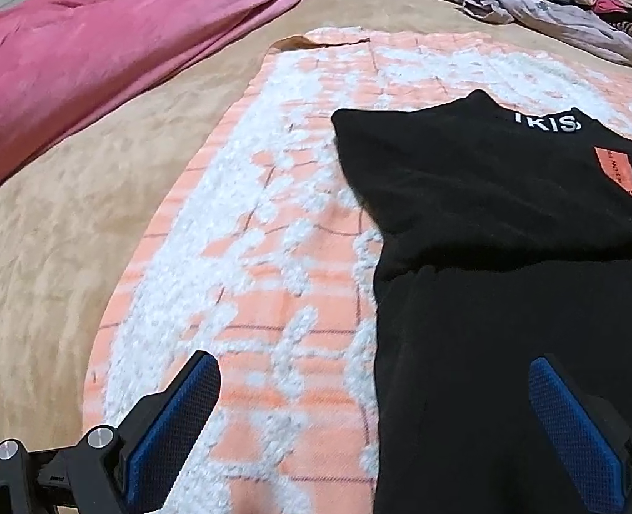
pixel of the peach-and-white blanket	(265, 239)
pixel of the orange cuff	no orange cuff in this image
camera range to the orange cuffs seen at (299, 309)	not in this picture
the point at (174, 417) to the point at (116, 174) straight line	11.9 inches
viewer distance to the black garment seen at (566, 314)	7.0 inches
